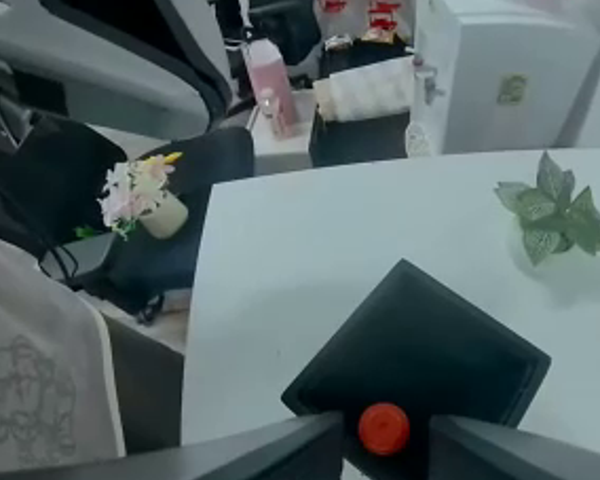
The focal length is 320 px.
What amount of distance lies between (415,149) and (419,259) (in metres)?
0.618

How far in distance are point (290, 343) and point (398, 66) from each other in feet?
3.114

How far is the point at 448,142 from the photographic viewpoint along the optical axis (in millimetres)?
592

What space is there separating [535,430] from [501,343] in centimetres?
13.9

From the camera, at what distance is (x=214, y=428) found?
0.815ft

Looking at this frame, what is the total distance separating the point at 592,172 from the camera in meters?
0.285

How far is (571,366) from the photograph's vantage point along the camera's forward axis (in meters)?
0.191

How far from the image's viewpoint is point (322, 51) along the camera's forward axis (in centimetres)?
107.7

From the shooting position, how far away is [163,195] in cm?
72.6

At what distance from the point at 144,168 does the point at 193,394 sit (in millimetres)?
609

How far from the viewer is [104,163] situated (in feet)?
3.252

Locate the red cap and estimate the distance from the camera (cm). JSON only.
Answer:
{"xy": [385, 428], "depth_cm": 10.7}

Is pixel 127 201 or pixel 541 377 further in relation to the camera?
pixel 127 201

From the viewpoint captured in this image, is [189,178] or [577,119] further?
[189,178]

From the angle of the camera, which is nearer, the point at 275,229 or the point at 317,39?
the point at 275,229

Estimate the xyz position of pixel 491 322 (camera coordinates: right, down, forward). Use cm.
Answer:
(9.0, 4.0, 13.0)

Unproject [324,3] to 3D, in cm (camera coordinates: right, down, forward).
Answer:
(5.4, -112.1, 136.2)

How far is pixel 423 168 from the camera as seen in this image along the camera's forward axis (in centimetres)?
34.3

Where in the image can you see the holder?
[423,341]
